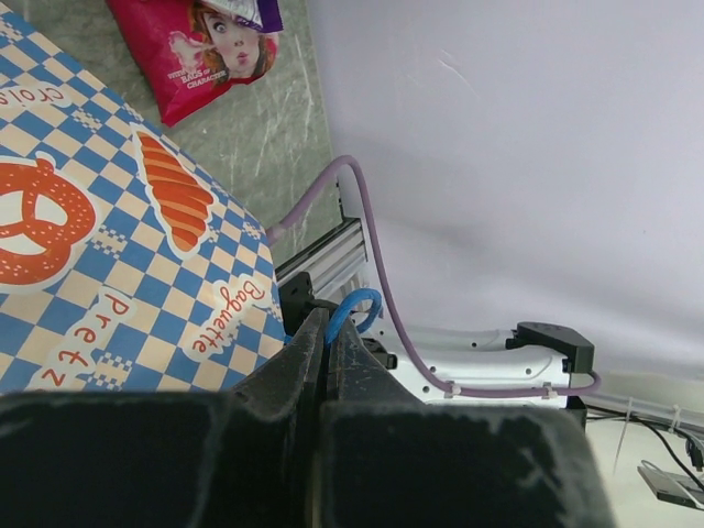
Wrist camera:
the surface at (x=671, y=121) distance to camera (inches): 21.4
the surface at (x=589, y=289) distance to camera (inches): 28.0
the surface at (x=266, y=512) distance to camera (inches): 2.2
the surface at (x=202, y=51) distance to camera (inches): 16.6
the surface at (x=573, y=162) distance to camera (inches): 24.5
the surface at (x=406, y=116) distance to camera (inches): 27.5
